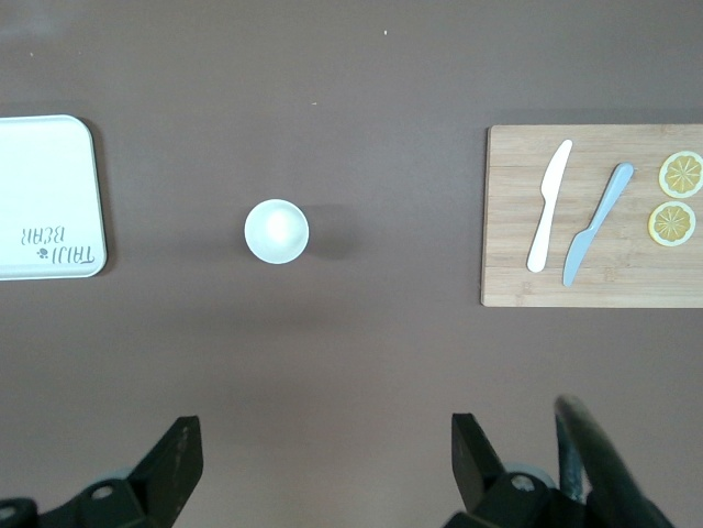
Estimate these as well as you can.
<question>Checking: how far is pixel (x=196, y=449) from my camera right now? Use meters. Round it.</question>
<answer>Somewhere near 0.14m.</answer>
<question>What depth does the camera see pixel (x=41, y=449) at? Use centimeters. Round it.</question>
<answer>About 64cm from the camera.</answer>
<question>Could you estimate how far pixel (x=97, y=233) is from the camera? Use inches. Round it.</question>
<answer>It's 23in away.</answer>
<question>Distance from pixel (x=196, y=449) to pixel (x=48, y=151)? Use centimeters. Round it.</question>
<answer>It's about 61cm.</answer>
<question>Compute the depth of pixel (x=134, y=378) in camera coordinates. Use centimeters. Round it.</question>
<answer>Somewhere near 62cm.</answer>
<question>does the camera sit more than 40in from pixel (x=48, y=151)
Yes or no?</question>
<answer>No</answer>
